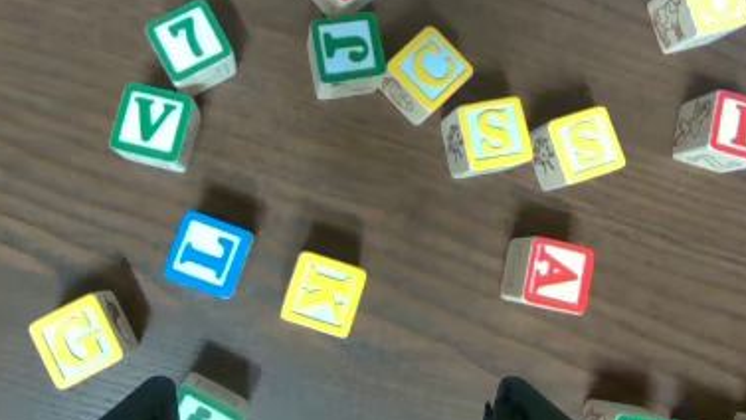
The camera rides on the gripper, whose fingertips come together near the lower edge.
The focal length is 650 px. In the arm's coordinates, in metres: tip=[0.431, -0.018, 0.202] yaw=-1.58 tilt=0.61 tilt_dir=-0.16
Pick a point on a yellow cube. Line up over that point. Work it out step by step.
Yellow cube: pixel (327, 284)
Spot straight below the gripper: (281, 322)
Gap right in the picture ~ 0.018 m
Gap up in the picture ~ 0.018 m
Picture right, in the arm's axes = (cos(yaw), sin(yaw)) = (cos(-1.58), sin(-1.58)) = (-0.009, -1.000)
Picture up, in the arm's axes = (-sin(yaw), cos(yaw)) = (1.000, -0.009)
Move = gap right * picture right + gap up * picture up = 0.018 * (-0.009, -1.000) + 0.018 * (1.000, -0.009) = (0.018, -0.018) m
New position = tip + move = (0.431, -0.018) + (0.018, -0.018) = (0.449, -0.036) m
Distance to move = sqrt(0.018**2 + (-0.018)**2) = 0.025 m
Lined up before moving (within 0.02 m)? 0.025 >= 0.02, so no
